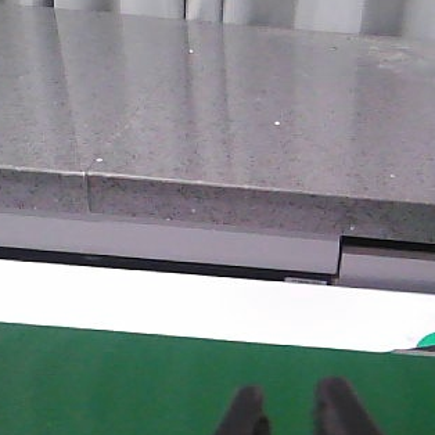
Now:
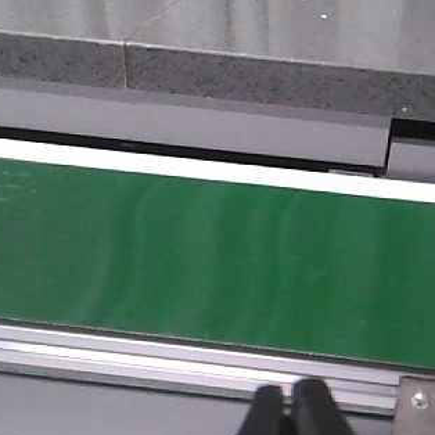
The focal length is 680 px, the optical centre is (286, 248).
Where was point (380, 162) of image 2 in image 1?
[332, 270]
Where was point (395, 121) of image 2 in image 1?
[344, 237]
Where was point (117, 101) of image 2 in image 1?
[80, 221]
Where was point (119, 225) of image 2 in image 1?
[84, 398]
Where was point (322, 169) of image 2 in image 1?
[278, 278]
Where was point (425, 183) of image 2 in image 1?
[375, 288]
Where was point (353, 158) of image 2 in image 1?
[307, 267]
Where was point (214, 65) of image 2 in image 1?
[172, 192]
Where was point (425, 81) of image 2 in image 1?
[370, 204]
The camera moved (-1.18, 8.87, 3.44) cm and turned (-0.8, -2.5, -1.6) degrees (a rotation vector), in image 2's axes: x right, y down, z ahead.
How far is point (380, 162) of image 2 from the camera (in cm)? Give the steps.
In image 1: (332, 270)
Lens distortion: small
Corrected for the turn = (332, 270) rotated by (0.8, 2.5, 1.6) degrees = (361, 262)
Parallax in y = 262 - 162 = 100 px
Pixels from centre = 262 - 248 = 14 px
Depth = (focal length * move down - pixels from centre * move ahead) / parallax = (680 * 8.87 - 14 * 3.44) / 100 = (6031.6 - 48.16) / 100 = 5983.44 / 100 = 59.8 cm
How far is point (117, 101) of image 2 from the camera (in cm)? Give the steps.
In image 1: (80, 221)
Lens distortion: small
Corrected for the turn = (80, 221) rotated by (0.8, 2.5, 1.6) degrees = (113, 207)
Parallax in y = 207 - 101 = 106 px
Pixels from centre = 207 - 248 = -41 px
Depth = (focal length * move down - pixels from centre * move ahead) / parallax = (680 * 8.87 - (-41) * 3.44) / 106 = (6031.6 - (-141.04)) / 106 = 6172.64 / 106 = 58.2 cm
